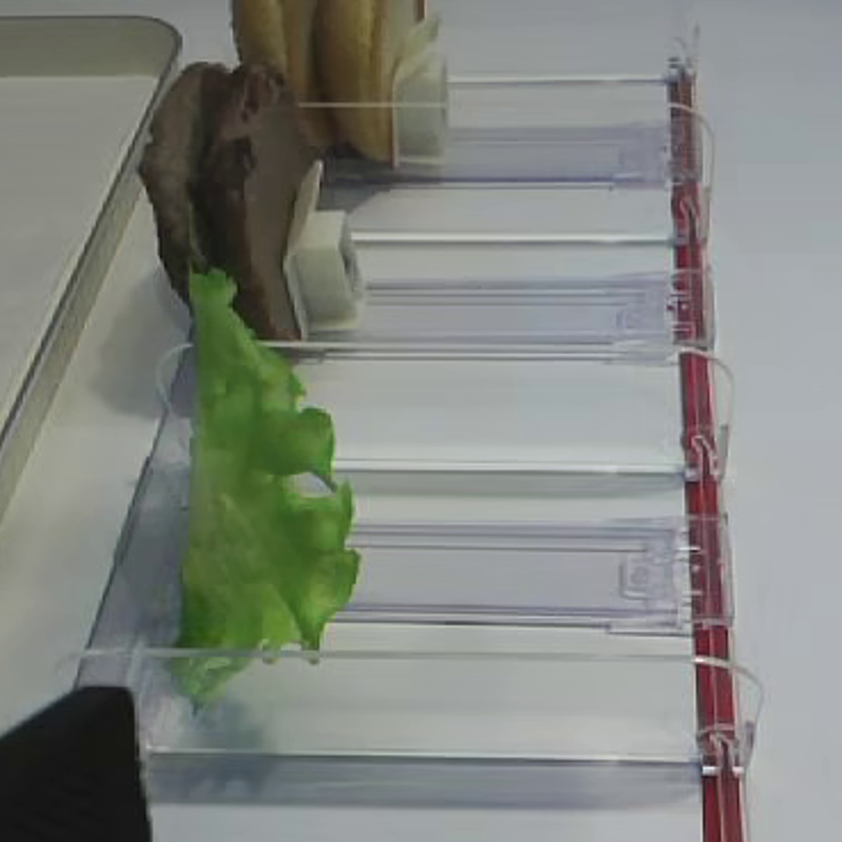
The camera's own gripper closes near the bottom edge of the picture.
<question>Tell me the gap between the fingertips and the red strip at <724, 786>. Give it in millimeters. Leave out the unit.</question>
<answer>195</answer>
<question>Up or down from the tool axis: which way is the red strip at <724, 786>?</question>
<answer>down</answer>
